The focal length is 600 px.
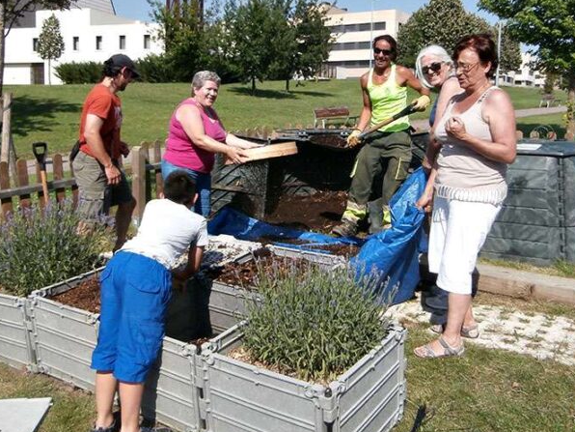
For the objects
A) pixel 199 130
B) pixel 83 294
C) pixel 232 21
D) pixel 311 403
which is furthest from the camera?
pixel 232 21

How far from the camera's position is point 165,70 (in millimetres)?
35067

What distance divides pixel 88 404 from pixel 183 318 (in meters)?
0.80

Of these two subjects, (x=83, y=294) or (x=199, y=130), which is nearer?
(x=83, y=294)

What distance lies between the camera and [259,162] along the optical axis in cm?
585

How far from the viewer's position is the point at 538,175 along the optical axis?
5328mm

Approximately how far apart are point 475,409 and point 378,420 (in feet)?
2.00

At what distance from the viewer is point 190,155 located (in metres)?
4.68

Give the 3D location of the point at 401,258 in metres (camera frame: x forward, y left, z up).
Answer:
(4.43, -0.84, -0.31)

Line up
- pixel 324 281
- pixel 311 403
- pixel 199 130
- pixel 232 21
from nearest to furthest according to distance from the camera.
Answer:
pixel 311 403, pixel 324 281, pixel 199 130, pixel 232 21

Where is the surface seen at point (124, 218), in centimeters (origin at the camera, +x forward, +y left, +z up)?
(529, 145, -3)

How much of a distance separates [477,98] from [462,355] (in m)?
1.57

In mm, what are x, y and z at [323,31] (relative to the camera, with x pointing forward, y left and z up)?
(30974, -1867, 9541)

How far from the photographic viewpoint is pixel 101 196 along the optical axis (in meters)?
4.74

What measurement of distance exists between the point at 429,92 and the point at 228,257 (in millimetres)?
2078

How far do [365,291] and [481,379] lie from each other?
1028 mm

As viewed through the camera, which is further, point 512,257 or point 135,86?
point 135,86

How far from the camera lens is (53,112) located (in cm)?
1951

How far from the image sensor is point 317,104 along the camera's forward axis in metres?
29.7

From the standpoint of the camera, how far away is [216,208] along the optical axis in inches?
243

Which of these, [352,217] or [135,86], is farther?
[135,86]

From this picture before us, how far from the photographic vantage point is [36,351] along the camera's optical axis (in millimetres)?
3584

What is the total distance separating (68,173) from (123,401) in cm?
591
